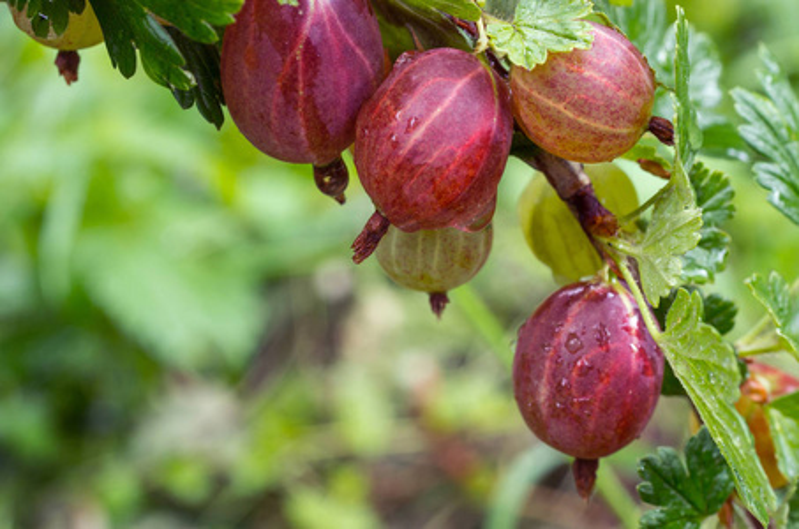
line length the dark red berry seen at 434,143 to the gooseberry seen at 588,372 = 39 millimetres
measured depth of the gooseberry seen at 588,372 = 169 millimetres
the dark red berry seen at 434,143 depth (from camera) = 158 millimetres
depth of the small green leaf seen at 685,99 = 172 millimetres
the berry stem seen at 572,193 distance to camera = 177 millimetres
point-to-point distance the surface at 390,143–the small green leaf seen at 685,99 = 44 millimetres
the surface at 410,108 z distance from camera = 158 millimetres
